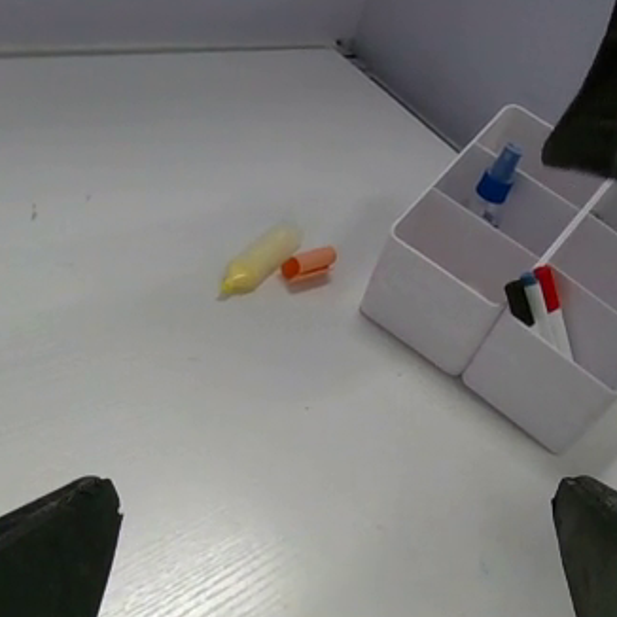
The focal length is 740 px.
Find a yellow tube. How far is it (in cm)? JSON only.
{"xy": [279, 243], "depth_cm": 54.3}
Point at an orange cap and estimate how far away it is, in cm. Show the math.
Position in the image: (313, 262)
Opposite edges: (282, 273), (336, 255)
Size in the image = √((336 - 282)² + (273 - 255)²) = 57 px
Real size ≈ 4.2 cm
Depth = focal length · real size / size in the image = 740 · 4.2 / 57 = 54.5 cm
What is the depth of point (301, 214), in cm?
59.8
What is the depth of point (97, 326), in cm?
44.2
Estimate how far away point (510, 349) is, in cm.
49.0
